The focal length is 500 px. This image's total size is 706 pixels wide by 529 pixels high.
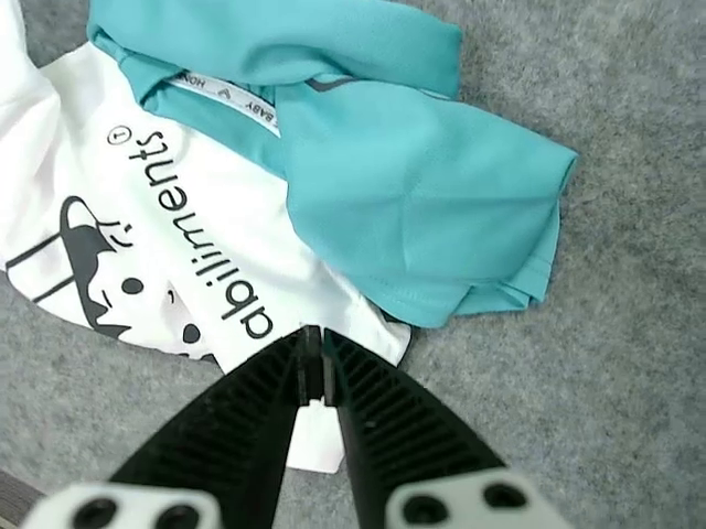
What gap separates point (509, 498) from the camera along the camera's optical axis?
7.3 centimetres

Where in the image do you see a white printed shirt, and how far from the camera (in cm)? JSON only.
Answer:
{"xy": [134, 244], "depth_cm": 24.2}

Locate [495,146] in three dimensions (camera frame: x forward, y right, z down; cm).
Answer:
(20.5, 6.4, -4.6)

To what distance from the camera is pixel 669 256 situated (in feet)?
0.834

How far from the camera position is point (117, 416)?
292mm

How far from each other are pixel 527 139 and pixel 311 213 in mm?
95

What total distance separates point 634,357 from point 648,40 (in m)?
0.159

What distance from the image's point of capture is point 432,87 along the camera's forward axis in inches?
8.30

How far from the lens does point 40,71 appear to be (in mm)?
268

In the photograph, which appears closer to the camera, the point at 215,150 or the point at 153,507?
the point at 153,507

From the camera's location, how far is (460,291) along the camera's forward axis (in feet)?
0.782

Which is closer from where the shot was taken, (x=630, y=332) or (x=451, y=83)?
(x=451, y=83)

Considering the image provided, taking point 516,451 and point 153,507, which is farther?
point 516,451

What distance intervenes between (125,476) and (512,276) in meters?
0.205

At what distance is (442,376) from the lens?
272 millimetres

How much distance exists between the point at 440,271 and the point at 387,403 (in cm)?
13.1

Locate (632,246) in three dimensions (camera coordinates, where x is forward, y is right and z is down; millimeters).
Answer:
(255, 148, -7)

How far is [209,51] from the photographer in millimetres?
213
